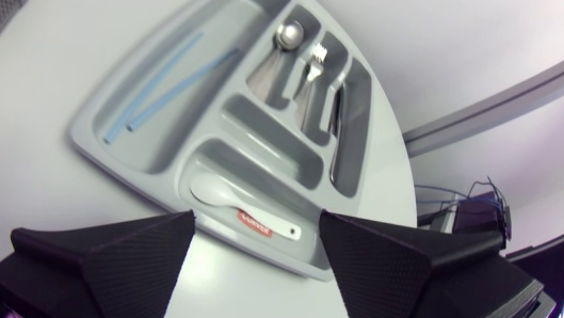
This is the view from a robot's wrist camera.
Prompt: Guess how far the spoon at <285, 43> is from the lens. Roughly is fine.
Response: 34 centimetres

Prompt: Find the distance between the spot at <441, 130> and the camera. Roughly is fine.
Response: 50 centimetres

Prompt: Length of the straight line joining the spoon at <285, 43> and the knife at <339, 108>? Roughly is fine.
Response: 14 centimetres

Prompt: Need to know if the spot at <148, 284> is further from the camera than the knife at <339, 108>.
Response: no

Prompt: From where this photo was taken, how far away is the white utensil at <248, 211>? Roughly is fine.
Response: 23 centimetres

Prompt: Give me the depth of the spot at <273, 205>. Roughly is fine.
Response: 25 centimetres

